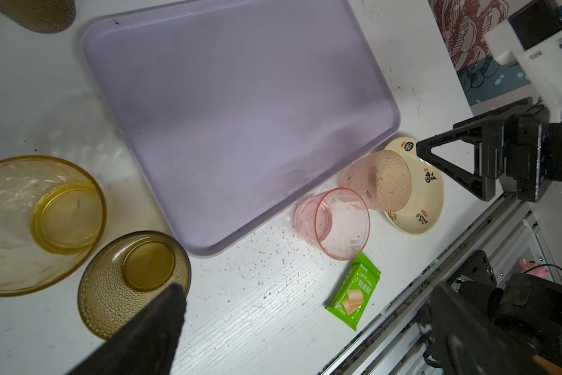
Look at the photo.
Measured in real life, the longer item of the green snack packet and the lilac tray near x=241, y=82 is the lilac tray.
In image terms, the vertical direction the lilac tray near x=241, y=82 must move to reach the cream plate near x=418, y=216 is down.
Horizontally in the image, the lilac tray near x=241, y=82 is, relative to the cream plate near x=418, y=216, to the left.
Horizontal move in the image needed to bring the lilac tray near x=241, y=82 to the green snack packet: right.
